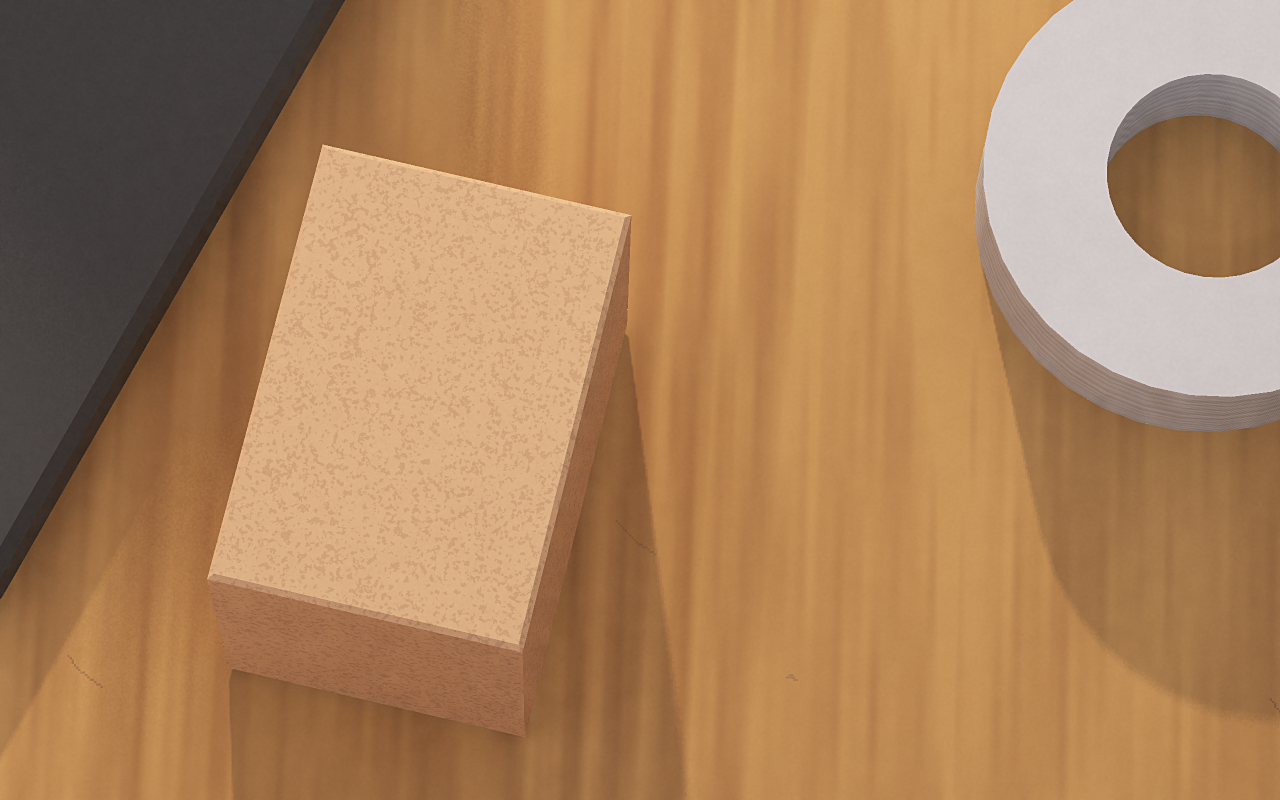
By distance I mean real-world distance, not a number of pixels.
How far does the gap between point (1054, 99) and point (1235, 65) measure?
2.8cm

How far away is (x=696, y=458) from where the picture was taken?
2.823ft

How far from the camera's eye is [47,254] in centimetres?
85.5

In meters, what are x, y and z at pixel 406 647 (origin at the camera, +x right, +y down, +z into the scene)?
(-0.033, 0.035, 0.810)

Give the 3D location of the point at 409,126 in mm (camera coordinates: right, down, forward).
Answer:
(-35, -42, 874)

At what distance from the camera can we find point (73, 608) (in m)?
0.85

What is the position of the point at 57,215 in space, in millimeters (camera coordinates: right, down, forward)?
(-87, -28, 857)

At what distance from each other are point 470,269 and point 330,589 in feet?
0.17

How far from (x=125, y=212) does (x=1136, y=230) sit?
153 millimetres

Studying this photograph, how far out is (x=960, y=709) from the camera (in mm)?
850

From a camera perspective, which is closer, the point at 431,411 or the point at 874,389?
the point at 431,411

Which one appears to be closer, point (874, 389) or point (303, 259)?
point (303, 259)

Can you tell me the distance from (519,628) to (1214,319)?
122mm

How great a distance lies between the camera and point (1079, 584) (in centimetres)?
85.6

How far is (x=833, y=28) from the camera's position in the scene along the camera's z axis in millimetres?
880

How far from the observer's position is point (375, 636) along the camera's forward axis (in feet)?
2.65

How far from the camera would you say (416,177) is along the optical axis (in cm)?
81.4

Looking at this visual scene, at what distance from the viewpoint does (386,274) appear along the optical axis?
0.81m

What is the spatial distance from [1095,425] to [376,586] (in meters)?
0.13
